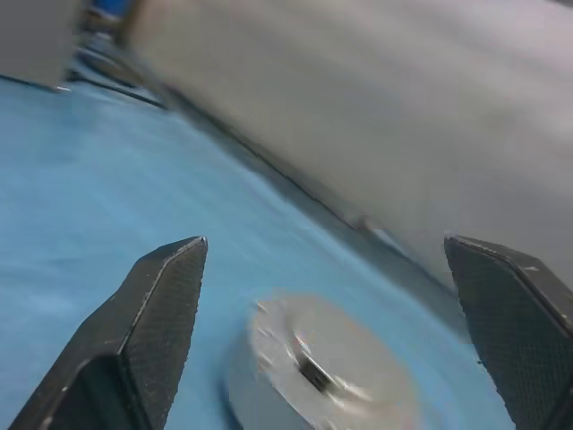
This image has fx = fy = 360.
The camera sees the point at <304, 189> at a depth of 69.5cm.
Measured from the camera, the farther of the lid located at <327, 363> and the point at <560, 328> is the lid located at <327, 363>.
Along the camera's viewing axis, the point at <79, 252> is 20.9cm out.
From the lens, the point at <178, 363> is about 8.2cm away.
From the lens, the point at <42, 245> is about 19.6cm away.
Between the point at <235, 242> and the lid located at <327, 363>, the distance is 20.9cm.
The point at <235, 242> lies at roughly 34.5cm from the camera.
